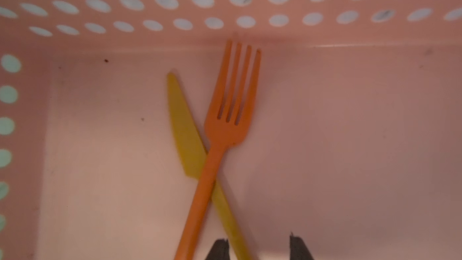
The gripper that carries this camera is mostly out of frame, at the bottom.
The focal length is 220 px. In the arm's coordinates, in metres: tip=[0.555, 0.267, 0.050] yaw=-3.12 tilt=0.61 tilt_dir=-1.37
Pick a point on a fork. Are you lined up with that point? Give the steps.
Fork: at (227, 123)
Spot straight below the gripper: (257, 236)
Error right in the image ≈ -0.014 m
Error up in the image ≈ 0.052 m
Image right, in the arm's axes = (cos(yaw), sin(yaw)) = (cos(-3.12), sin(-3.12)) = (-1.000, -0.022)
Image up, in the arm's axes = (-sin(yaw), cos(yaw)) = (0.022, -1.000)
Move = error right × image right + error up × image up = -0.014 × (-1.000, -0.022) + 0.052 × (0.022, -1.000) = (0.015, -0.052) m
Target = tip + move = (0.555, 0.267) + (0.015, -0.052) = (0.570, 0.215) m
Length of the move = √(0.015² + (-0.052)²) = 0.054 m
Lined up (within 0.02 m)? 0.054 ≥ 0.02, so no
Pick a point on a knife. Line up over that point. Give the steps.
Knife: at (190, 145)
Spot straight below the gripper: (257, 236)
Error right in the image ≈ -0.034 m
Error up in the image ≈ 0.042 m
Image right, in the arm's axes = (cos(yaw), sin(yaw)) = (cos(-3.12), sin(-3.12)) = (-1.000, -0.022)
Image up, in the arm's axes = (-sin(yaw), cos(yaw)) = (0.022, -1.000)
Move = error right × image right + error up × image up = -0.034 × (-1.000, -0.022) + 0.042 × (0.022, -1.000) = (0.035, -0.041) m
Target = tip + move = (0.555, 0.267) + (0.035, -0.041) = (0.590, 0.226) m
Length of the move = √(0.035² + (-0.041)²) = 0.054 m
Lined up before moving (within 0.02 m)? 0.054 ≥ 0.02, so no
